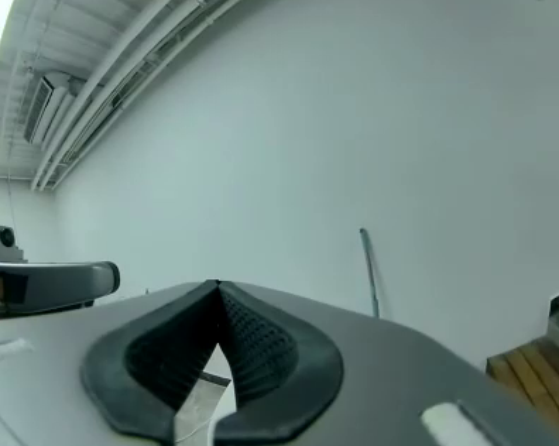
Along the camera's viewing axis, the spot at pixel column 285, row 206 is 108.6 cm out.
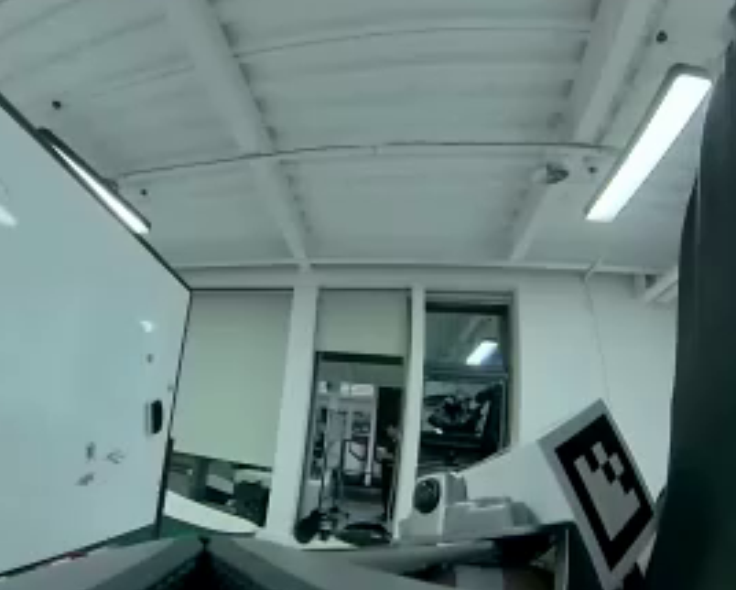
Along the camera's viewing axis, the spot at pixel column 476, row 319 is 375.1 cm out.
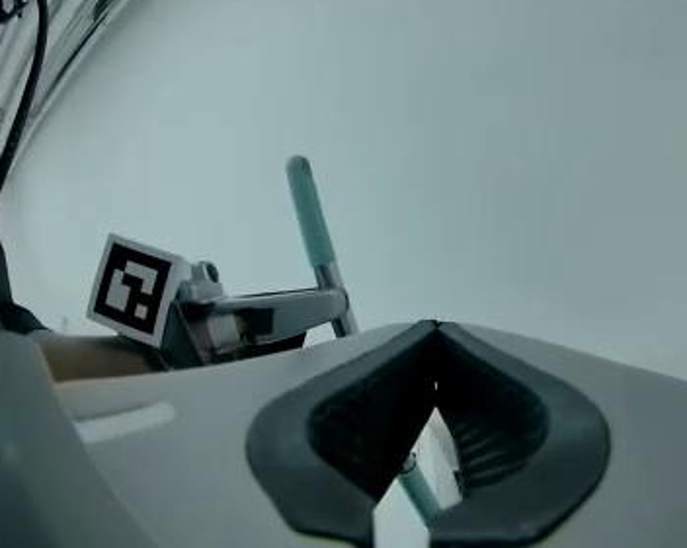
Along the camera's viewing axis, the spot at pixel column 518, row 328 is 78.3 cm out.
